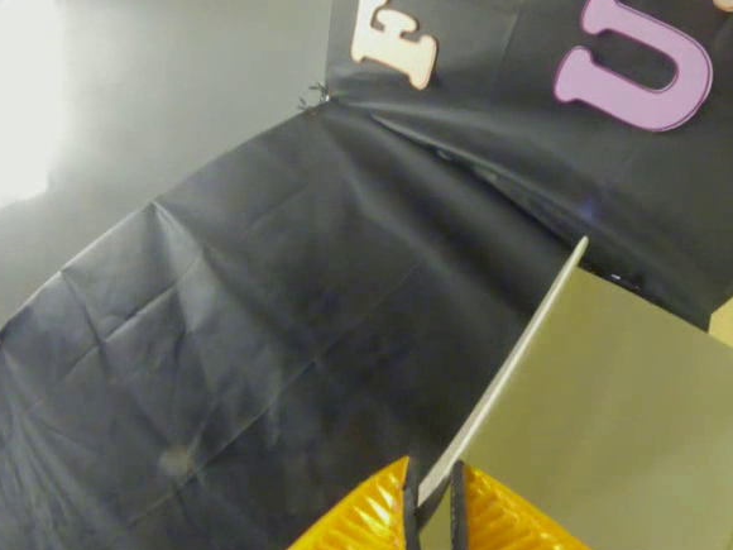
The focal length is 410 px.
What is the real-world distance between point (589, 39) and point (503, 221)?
55.2 centimetres

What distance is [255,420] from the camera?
62.0 centimetres

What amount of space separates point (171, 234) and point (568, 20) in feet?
3.27

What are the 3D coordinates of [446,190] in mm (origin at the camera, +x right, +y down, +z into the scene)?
(200, -252, 1031)

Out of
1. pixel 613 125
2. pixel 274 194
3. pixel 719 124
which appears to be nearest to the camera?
pixel 719 124

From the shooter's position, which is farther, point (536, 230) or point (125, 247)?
point (536, 230)

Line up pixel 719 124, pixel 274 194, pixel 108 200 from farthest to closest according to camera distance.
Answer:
pixel 108 200 → pixel 274 194 → pixel 719 124

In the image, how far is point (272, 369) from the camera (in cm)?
68.2

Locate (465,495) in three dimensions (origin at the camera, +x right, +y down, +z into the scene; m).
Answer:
(0.027, 0.076, 0.106)

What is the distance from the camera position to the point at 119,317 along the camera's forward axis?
2.313 feet

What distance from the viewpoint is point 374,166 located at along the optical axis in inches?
42.21

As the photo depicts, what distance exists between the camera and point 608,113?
2.356 ft

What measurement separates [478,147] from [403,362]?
691 mm

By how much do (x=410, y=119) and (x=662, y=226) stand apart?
776 mm

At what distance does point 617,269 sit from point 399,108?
81.0 centimetres

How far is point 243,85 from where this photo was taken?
1164mm

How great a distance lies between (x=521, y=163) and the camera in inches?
38.03

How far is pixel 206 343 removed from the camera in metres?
0.70

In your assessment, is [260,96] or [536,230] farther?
[260,96]

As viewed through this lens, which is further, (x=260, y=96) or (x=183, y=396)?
(x=260, y=96)

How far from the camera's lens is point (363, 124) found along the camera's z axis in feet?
3.94

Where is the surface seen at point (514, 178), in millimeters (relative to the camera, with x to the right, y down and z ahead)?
(375, -292, 1001)

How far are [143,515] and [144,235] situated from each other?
0.65 metres
